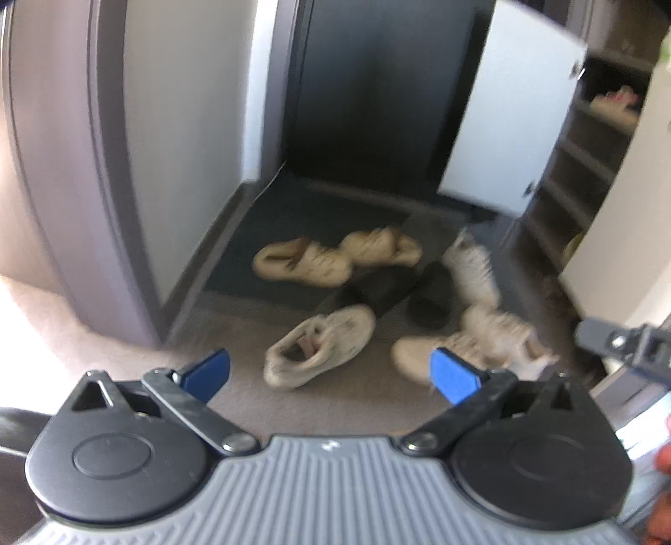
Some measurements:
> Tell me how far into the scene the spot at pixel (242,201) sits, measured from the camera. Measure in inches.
It's 41.9 in away.
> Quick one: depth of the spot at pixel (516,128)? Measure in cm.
The depth is 87.7 cm.
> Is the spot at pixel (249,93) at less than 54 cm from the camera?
No.
